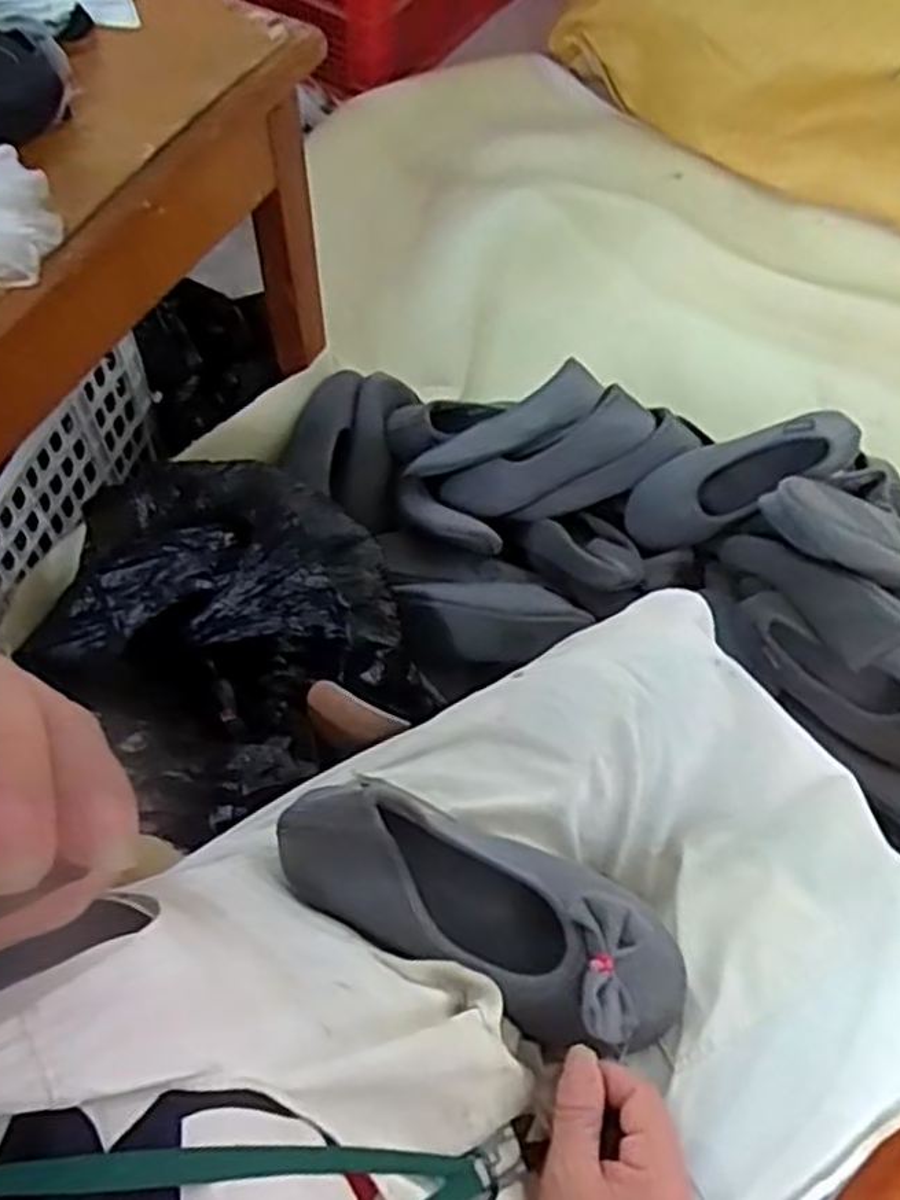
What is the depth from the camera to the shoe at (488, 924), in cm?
51.1
